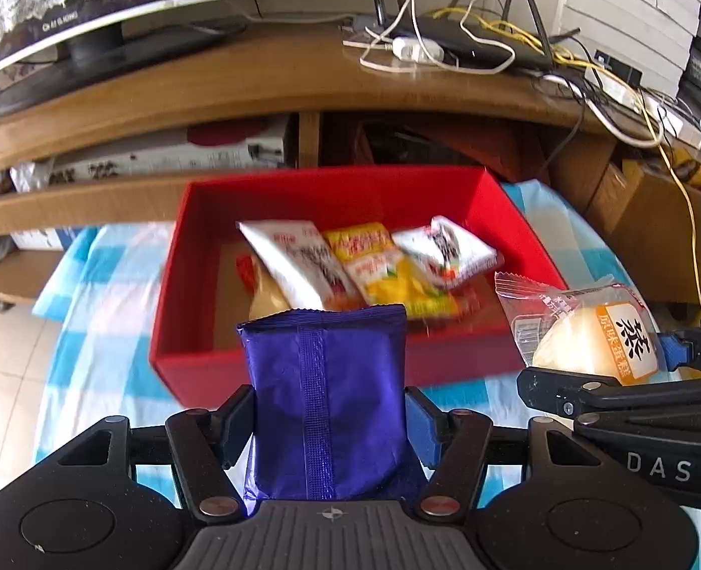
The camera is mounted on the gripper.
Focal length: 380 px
Seen from the camera, the wooden TV bench near (233,86) lies at a depth of 12.2 in.
From the lens, the shiny purple foil snack packet near (325,397) is about 5.5 in away.
Of the pair point (192,383) and point (43,111), the one farther out is point (43,111).
The depth at the open red cardboard box near (333,196) is 13.4 in.
Point (133,212) has a depth from the camera of 14.2 in.
From where the picture was taken, point (574,236) is about 15.1 in away.
